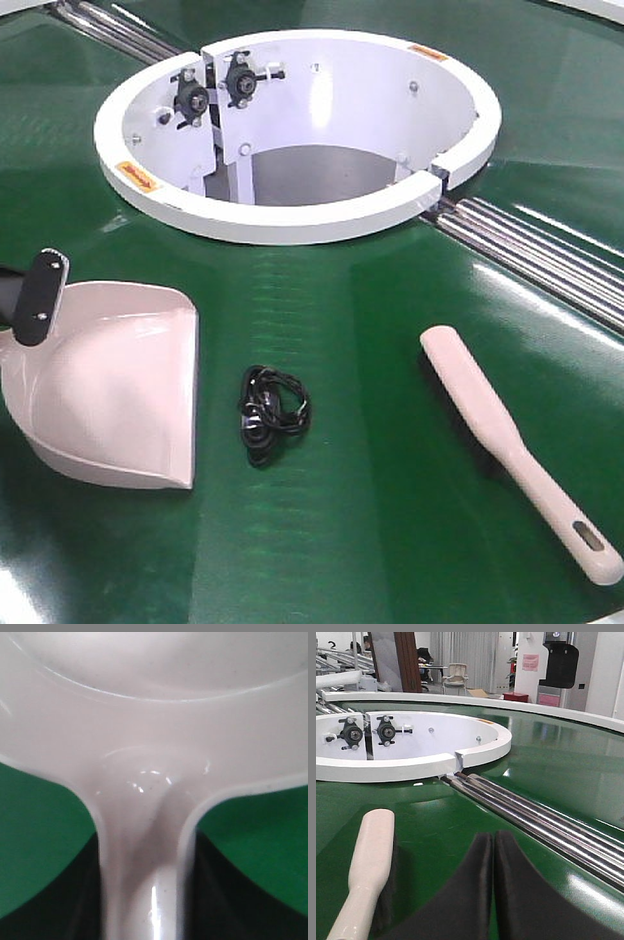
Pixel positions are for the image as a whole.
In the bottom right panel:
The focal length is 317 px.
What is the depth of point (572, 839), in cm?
47.5
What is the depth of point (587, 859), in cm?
43.0
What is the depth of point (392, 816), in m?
0.394
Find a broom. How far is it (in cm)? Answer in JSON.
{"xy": [368, 863], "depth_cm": 30.1}
